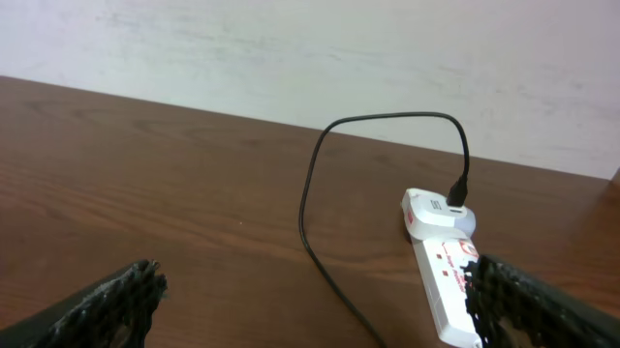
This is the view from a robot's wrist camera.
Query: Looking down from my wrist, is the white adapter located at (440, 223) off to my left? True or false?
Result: false
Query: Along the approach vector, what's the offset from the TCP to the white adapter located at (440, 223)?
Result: approximately 205 mm
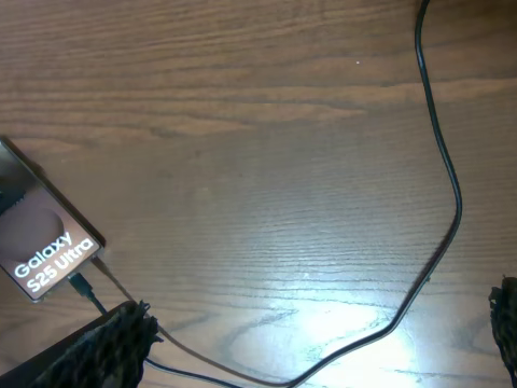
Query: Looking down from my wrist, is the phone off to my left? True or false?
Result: true
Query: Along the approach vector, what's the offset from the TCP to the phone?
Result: approximately 236 mm
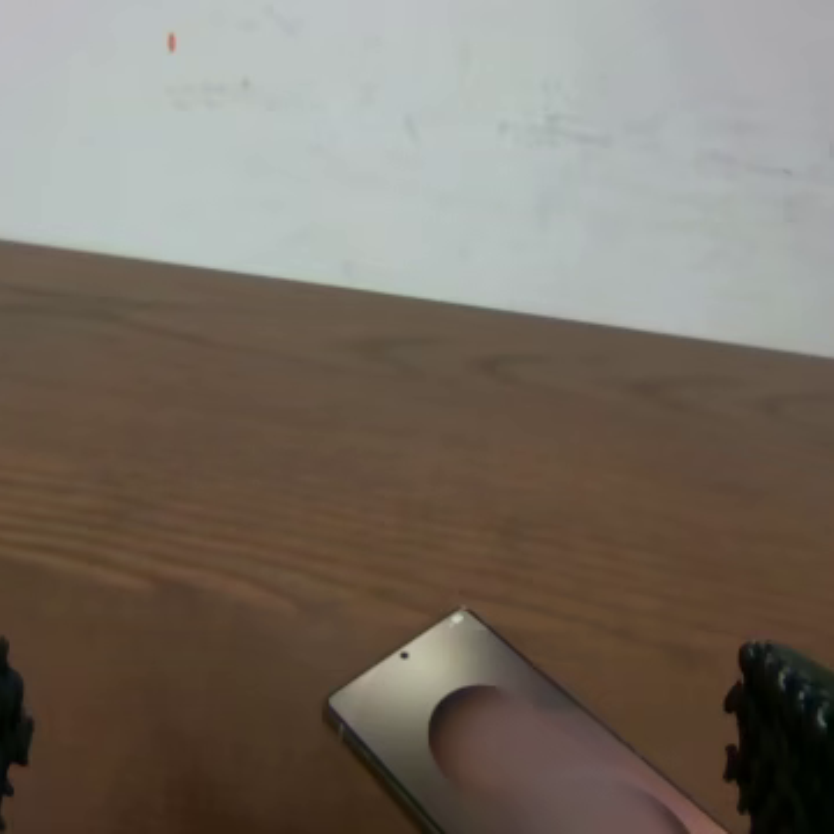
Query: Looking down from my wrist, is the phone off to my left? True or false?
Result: false
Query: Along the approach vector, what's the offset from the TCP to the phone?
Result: approximately 110 mm
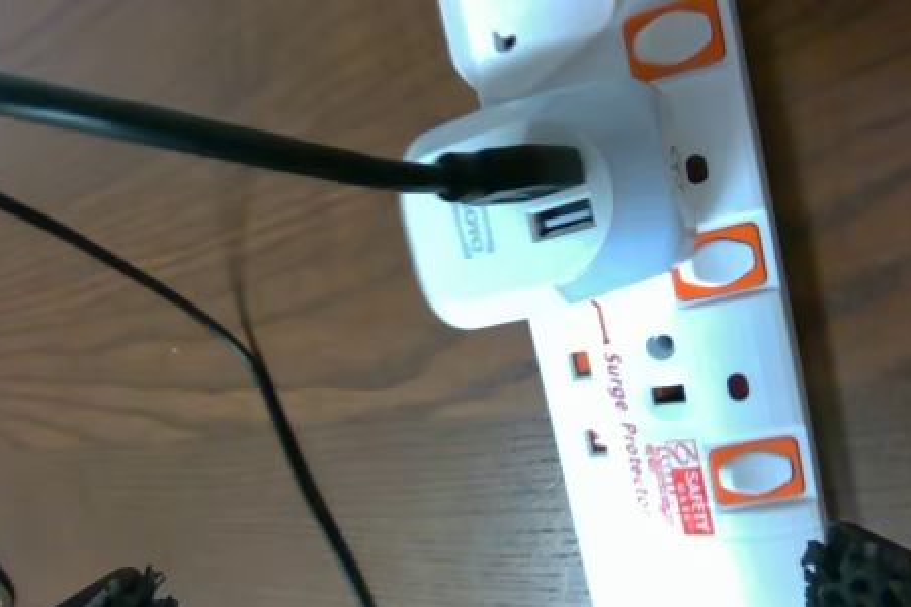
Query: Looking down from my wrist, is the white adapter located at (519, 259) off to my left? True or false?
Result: false
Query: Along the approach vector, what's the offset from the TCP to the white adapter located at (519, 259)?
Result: approximately 71 mm
